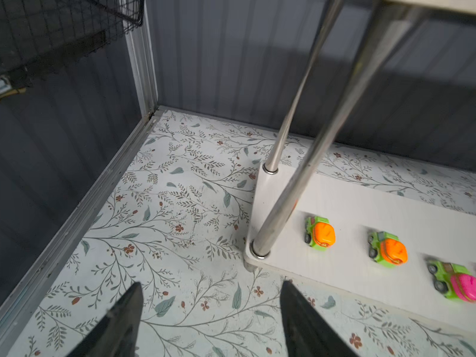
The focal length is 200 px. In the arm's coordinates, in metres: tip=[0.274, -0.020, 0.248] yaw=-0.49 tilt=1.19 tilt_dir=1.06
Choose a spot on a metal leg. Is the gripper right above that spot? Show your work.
Metal leg: pixel (394, 20)
Where the gripper would land: (199, 343)
Gap right in the picture ≈ 0.074 m
Gap up in the picture ≈ 0.079 m
Picture right, in the arm's axes = (cos(yaw), sin(yaw)) = (cos(-0.49), sin(-0.49)) = (0.882, -0.471)
Picture up, in the arm's axes = (-sin(yaw), cos(yaw)) = (0.471, 0.882)
Move = gap right * picture right + gap up * picture up = 0.074 * (0.882, -0.471) + 0.079 * (0.471, 0.882) = (0.102, 0.035) m
New position = tip + move = (0.274, -0.020) + (0.102, 0.035) = (0.376, 0.015) m
Length of the move = sqrt(0.102^2 + 0.035^2) = 0.108 m
Lined up (within 0.02 m)? 0.108 >= 0.02, so no
